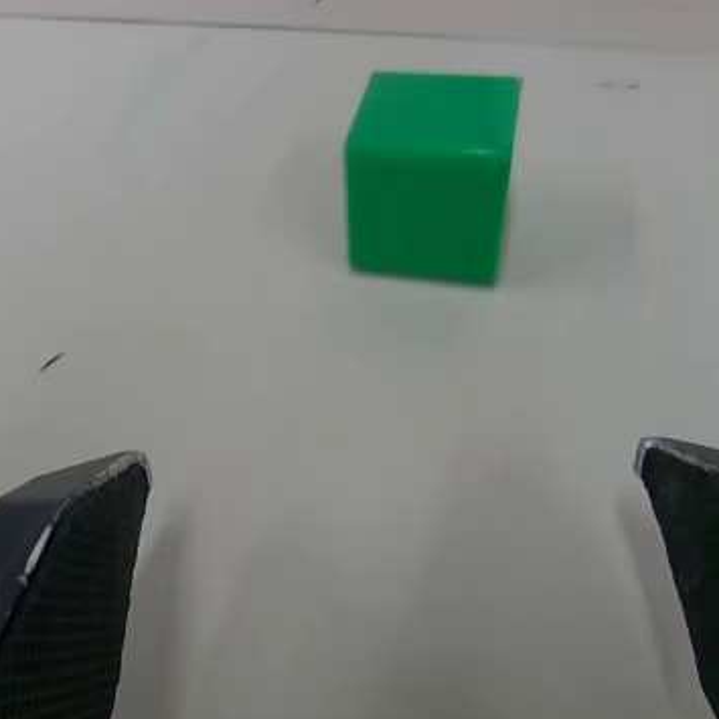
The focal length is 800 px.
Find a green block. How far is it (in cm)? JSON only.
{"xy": [432, 175], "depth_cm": 13.8}
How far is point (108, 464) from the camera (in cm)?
9.1
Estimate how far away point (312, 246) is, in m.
0.166
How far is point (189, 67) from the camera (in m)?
0.231
